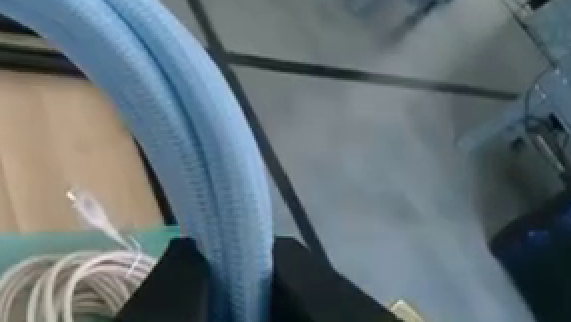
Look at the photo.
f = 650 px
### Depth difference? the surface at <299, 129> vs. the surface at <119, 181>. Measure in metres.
Around 1.89 meters

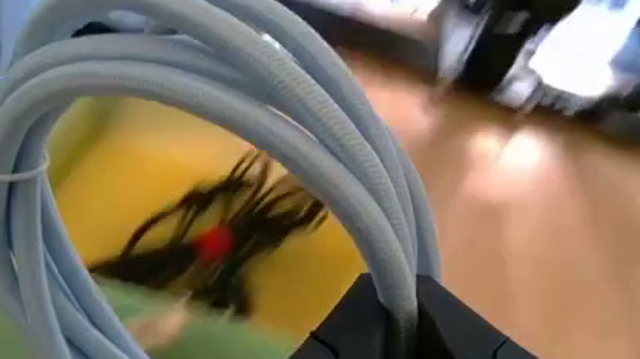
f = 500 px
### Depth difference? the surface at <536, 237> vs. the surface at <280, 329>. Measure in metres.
Around 0.13 meters

